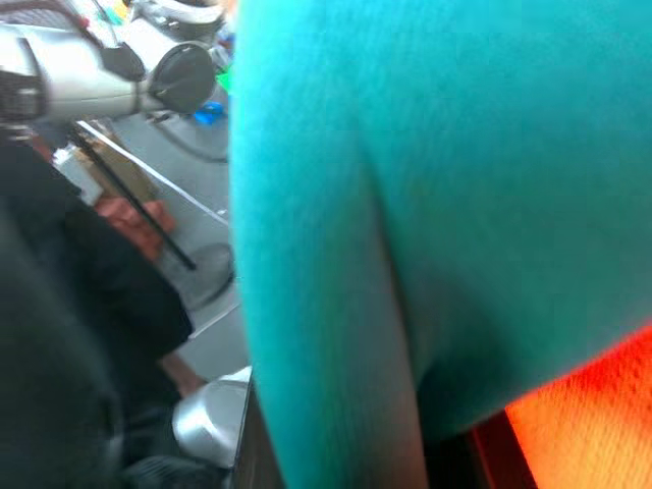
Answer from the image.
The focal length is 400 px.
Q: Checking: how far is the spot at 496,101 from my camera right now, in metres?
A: ~0.057 m.
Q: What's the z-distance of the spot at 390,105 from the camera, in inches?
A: ~2.2 in.
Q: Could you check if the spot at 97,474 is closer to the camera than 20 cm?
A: Nope.
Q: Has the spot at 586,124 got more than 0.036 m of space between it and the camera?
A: Yep.
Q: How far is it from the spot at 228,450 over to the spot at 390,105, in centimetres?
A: ~39.7 cm.
